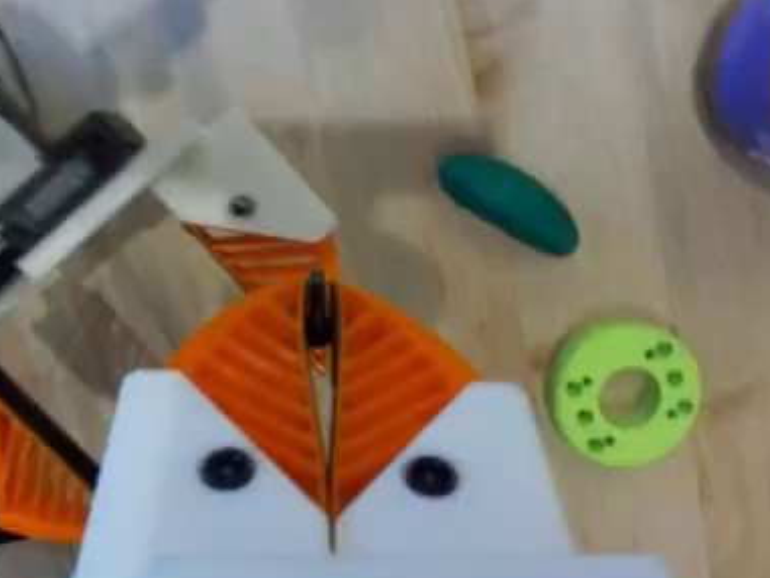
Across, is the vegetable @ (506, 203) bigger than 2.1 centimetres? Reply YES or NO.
YES.
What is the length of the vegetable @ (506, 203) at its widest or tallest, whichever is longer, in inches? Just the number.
3.6
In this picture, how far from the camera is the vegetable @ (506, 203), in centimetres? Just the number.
40.2
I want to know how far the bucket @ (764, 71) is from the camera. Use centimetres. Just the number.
35.0
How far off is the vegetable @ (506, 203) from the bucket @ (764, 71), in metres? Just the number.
0.134
